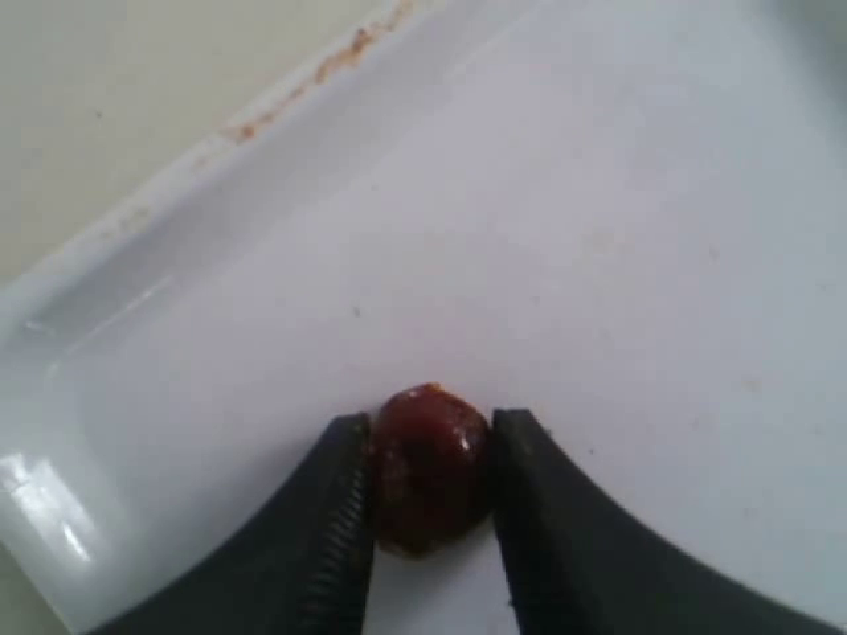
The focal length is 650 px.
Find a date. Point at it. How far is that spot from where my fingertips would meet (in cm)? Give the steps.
Where the fingertips would meet: pixel (430, 461), depth ≈ 12.0 cm
Date: pixel (424, 483), depth ≈ 11.2 cm
Ahead = object depth - fingertip depth = 11.2 - 12.0 = -0.8 cm
Right of the fingertips ≈ -0.1 cm
Down from the fingertips ≈ 0.2 cm
Total distance = sqrt(ahead^2 + right^2 + down^2) = sqrt((-0.8)^2 + (-0.1)^2 + 0.2^2) = 0.8 cm
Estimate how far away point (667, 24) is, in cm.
11.9
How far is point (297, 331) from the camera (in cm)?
12.6
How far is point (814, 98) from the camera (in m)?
0.120
